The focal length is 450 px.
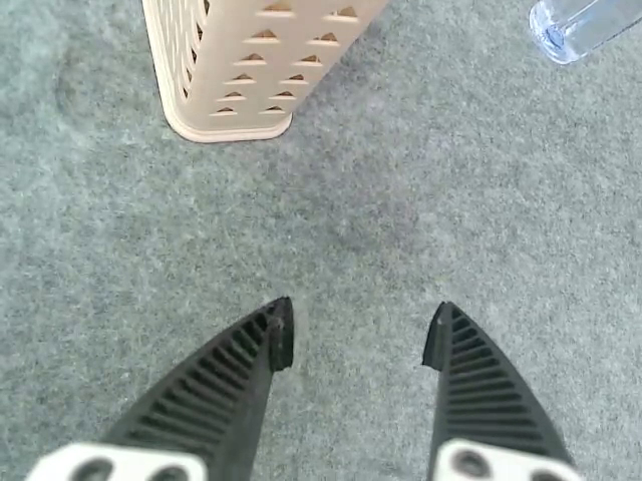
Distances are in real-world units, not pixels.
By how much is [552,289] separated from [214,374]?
304 millimetres

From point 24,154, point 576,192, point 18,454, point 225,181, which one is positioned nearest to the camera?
point 18,454

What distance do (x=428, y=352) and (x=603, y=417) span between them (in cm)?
28.8

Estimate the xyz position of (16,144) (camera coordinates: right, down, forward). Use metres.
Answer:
(-0.145, -0.044, 0.208)

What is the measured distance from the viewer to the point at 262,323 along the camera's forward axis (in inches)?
4.81

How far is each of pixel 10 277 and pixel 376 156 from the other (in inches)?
8.15

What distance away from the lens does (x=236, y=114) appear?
0.23 metres

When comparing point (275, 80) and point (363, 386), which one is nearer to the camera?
point (275, 80)

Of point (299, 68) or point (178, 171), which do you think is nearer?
point (299, 68)

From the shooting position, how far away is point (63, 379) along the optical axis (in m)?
0.20

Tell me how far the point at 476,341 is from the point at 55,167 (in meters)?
0.20

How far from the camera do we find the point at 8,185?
20.3cm

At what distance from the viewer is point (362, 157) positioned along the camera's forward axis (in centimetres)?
28.9

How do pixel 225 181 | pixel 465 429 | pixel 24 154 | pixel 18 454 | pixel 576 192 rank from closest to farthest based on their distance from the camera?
pixel 465 429 → pixel 18 454 → pixel 24 154 → pixel 225 181 → pixel 576 192

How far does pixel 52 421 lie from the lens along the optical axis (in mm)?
190

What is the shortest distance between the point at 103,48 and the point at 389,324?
0.22 meters

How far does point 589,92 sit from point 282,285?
0.34 metres

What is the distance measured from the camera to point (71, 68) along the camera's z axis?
225 mm

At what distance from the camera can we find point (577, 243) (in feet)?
1.18

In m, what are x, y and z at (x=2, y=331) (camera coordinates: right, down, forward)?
(-0.138, 0.038, 0.190)

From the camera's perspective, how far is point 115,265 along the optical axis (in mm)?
215

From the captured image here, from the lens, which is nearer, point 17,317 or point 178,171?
point 17,317

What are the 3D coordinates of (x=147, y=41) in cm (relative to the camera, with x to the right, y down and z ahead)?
(-9.9, -10.7, 24.4)
